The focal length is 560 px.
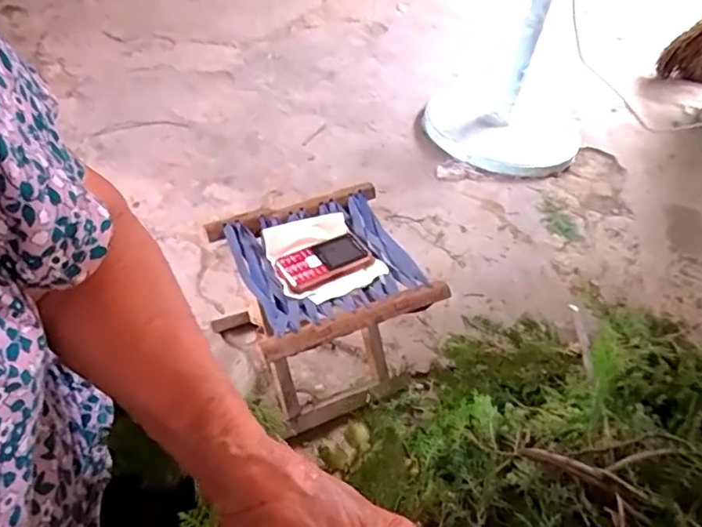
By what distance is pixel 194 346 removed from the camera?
0.951ft

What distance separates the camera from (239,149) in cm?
122.0

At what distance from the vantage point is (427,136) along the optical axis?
1.35 metres

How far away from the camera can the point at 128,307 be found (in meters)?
0.29

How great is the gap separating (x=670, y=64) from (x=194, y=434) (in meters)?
1.86

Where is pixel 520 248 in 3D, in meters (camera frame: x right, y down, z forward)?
(0.341, -0.031, 1.142)

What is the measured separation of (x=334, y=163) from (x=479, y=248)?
14.46 inches

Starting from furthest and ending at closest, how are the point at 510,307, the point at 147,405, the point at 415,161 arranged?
the point at 415,161 > the point at 510,307 > the point at 147,405

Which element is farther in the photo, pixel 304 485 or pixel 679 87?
pixel 679 87

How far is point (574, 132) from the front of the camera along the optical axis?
5.002 feet

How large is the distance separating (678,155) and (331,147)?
0.88 m

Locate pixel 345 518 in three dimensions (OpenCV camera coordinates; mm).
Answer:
(-2, 106, 231)

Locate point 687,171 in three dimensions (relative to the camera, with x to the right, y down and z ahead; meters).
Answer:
(0.816, -0.224, 1.396)

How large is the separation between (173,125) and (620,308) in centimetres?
101.5

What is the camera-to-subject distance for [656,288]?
43.09 inches

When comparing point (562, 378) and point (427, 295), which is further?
point (562, 378)

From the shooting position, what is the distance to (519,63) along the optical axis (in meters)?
1.29

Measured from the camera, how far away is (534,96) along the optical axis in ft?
4.89

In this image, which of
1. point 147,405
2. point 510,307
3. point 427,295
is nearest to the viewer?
point 147,405

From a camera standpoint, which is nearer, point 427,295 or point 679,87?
point 427,295

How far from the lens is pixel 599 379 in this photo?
2.019 ft

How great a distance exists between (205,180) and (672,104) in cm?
133.8

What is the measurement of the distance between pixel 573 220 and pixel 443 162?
0.31 metres
